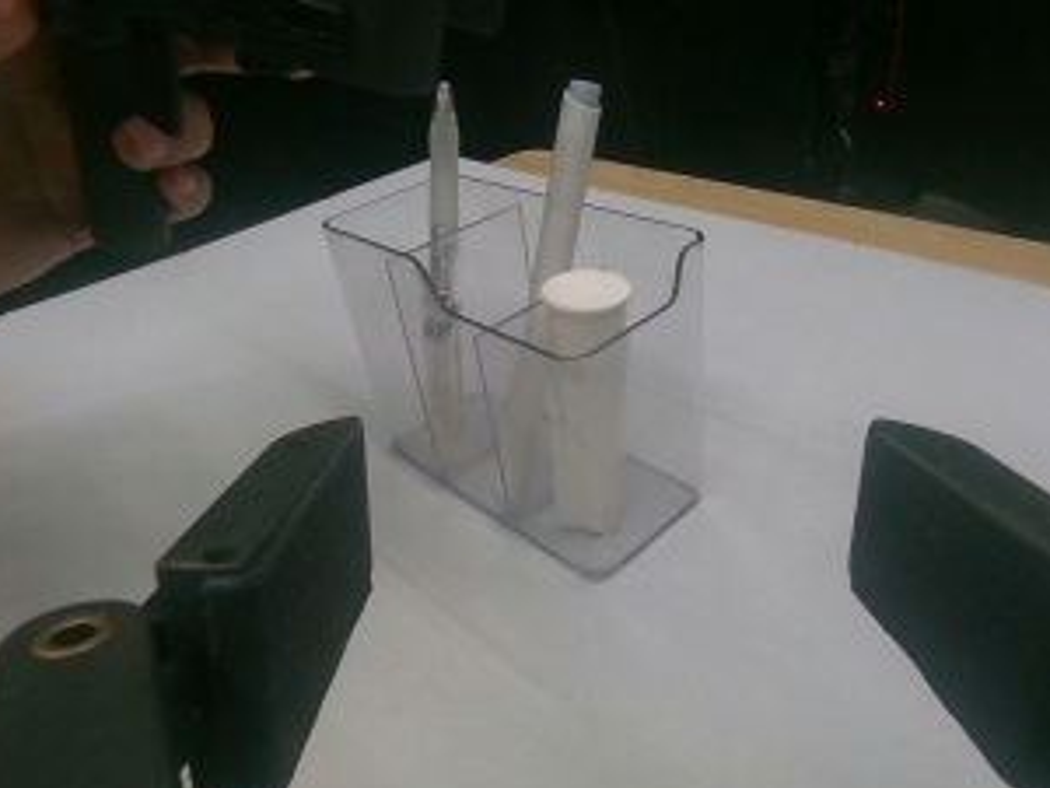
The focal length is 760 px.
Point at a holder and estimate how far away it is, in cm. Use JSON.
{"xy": [505, 397], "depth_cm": 23.3}
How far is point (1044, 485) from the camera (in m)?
0.26
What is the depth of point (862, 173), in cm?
189.9
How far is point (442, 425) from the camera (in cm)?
27.8
